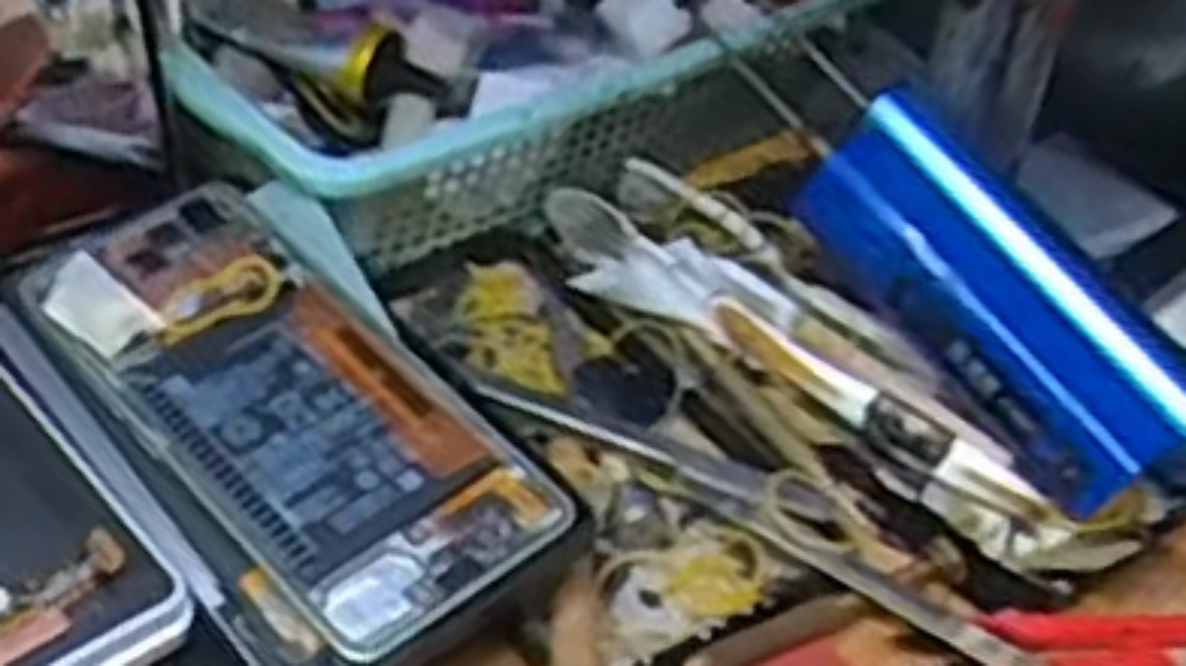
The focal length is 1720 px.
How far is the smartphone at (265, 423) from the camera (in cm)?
46.4
